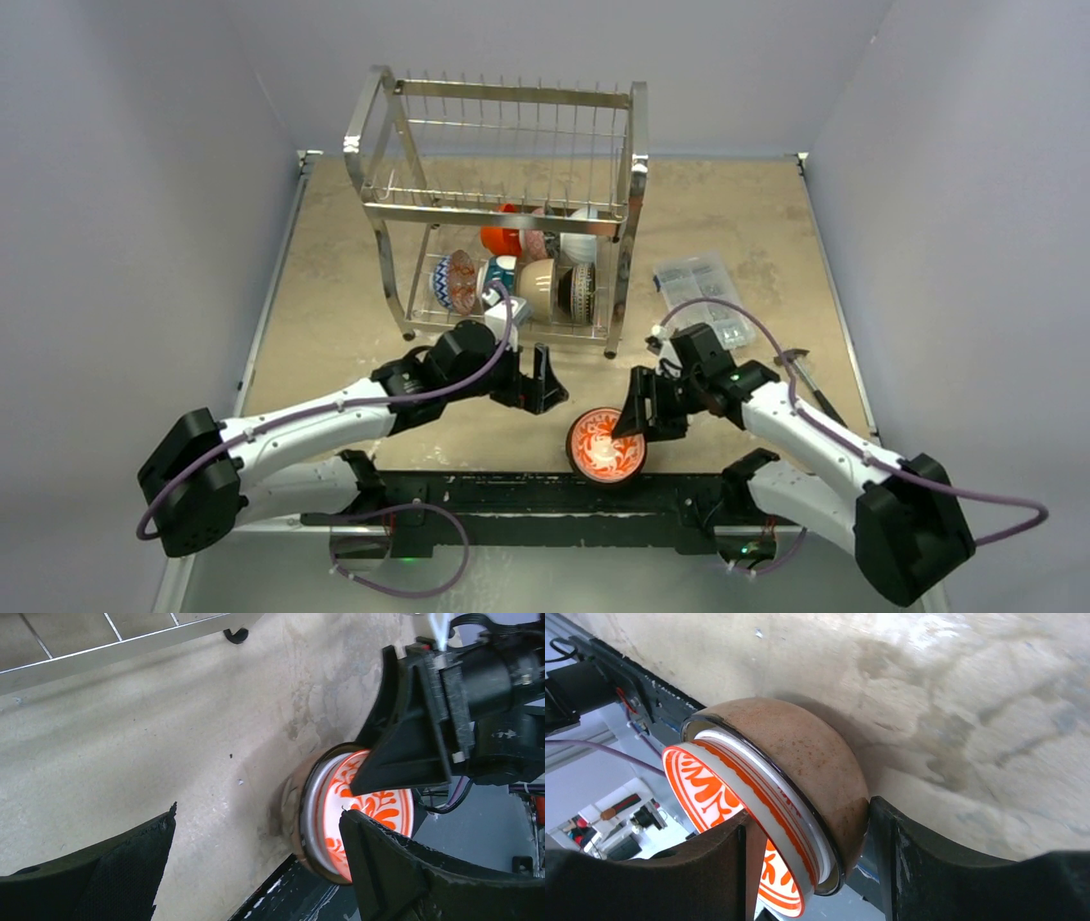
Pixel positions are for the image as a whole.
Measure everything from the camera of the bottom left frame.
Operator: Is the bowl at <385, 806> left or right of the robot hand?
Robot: Right.
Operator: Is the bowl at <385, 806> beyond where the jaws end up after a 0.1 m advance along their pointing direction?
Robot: nope
